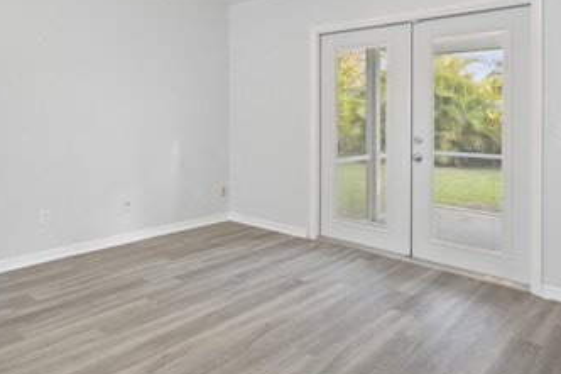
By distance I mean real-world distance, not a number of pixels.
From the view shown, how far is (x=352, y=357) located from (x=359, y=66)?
2.73 meters

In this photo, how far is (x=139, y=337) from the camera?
2723mm

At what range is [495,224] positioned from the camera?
373 cm

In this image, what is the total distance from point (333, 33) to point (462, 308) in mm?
2729

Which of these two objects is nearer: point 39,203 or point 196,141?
point 39,203

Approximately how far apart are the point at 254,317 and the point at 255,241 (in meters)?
1.72

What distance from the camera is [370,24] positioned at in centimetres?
410

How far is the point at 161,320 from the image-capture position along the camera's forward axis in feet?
9.63

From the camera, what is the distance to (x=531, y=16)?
325 cm

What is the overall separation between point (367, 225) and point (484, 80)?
1703 millimetres

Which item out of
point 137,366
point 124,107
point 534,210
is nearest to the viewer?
point 137,366

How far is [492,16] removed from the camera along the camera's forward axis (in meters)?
3.47

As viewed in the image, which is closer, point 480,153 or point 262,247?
point 480,153

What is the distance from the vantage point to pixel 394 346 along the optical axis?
107 inches

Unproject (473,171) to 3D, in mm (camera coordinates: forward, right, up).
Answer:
(3763, 1557, 153)

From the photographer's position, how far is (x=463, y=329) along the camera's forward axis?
117 inches

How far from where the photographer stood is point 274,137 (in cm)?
501

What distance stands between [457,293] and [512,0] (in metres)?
2.20

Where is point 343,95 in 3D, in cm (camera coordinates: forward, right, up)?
(448, 63, 94)

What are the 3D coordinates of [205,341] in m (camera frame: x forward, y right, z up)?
(2.71, -0.44, -0.86)

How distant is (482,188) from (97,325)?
301cm

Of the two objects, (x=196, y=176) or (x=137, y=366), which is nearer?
(x=137, y=366)

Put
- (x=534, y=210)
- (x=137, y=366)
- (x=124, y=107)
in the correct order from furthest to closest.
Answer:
(x=124, y=107), (x=534, y=210), (x=137, y=366)
